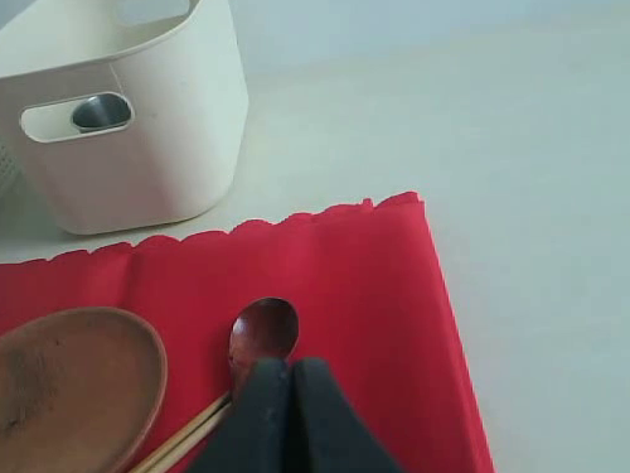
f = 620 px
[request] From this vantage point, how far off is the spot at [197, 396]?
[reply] about 338 millimetres
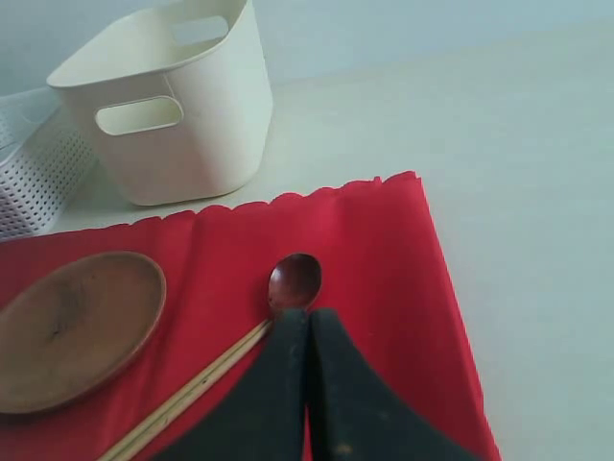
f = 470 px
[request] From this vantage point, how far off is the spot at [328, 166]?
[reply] about 485 millimetres
